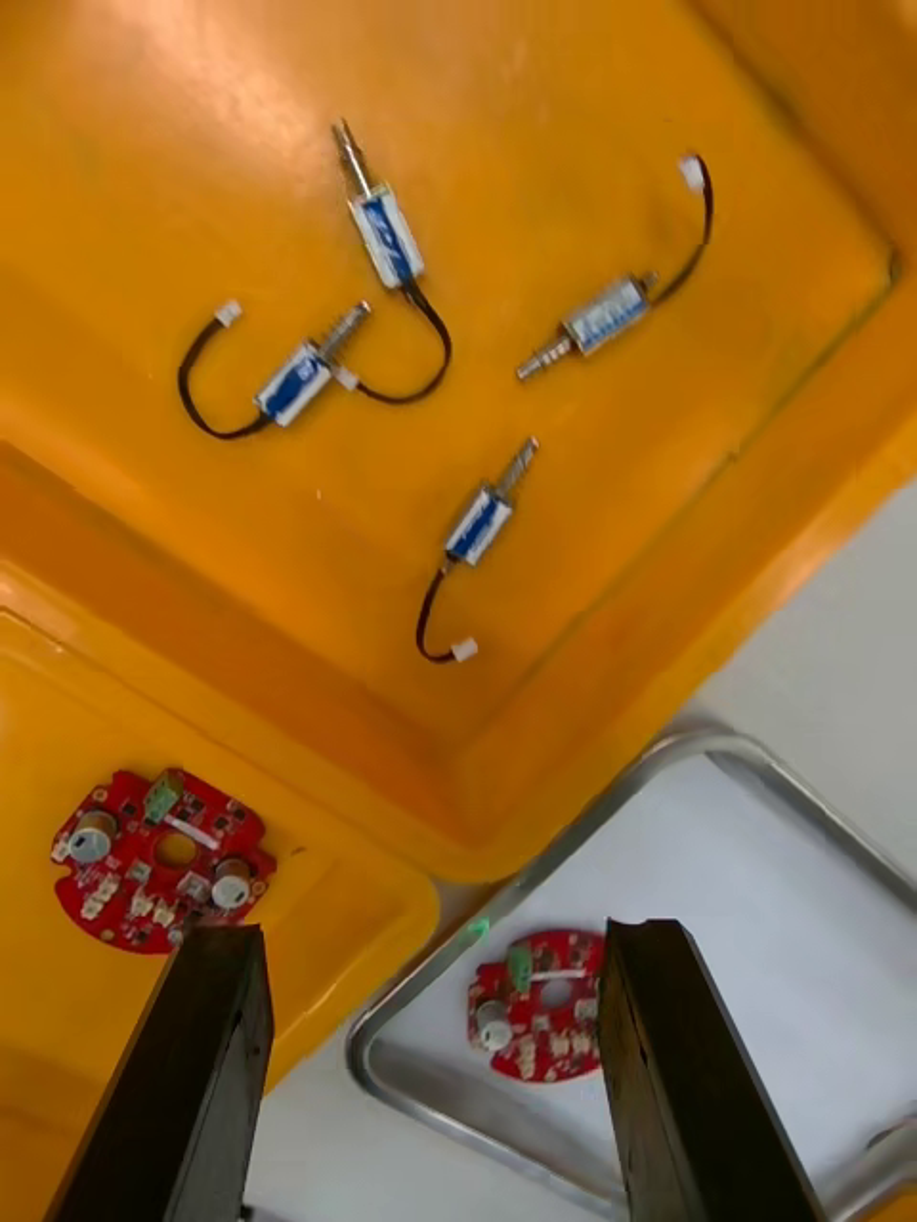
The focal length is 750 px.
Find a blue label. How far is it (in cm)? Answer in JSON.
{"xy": [377, 214], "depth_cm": 25.0}
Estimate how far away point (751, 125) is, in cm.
26.3
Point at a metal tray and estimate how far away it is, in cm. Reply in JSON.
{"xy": [826, 1007], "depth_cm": 41.6}
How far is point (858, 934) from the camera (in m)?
0.401
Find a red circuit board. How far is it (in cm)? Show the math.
Location: (142, 898)
Edges: (77, 810), (241, 919)
Size in pixels = √((241 - 77)² + (919 - 810)²) = 197 px
Actual size ≈ 9.1 cm
Depth = focal length · actual size / size in pixels = 750 · 9.1 / 197 = 34.6 cm
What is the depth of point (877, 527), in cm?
32.4
